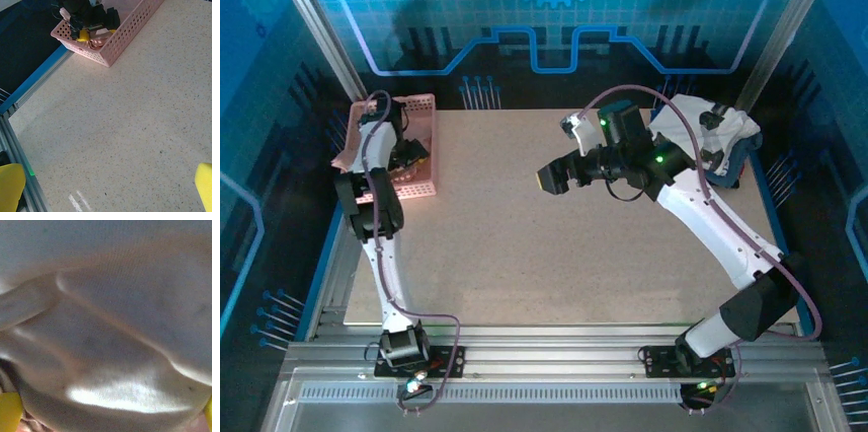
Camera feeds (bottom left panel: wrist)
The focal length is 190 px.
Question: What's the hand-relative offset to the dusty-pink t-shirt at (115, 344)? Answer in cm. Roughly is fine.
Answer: 0 centimeters right, 3 centimeters up, 1 centimeter forward

